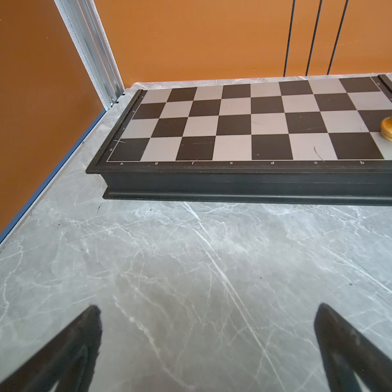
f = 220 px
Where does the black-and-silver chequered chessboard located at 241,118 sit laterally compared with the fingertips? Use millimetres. 39 mm right
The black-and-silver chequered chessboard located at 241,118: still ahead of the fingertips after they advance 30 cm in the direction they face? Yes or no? no
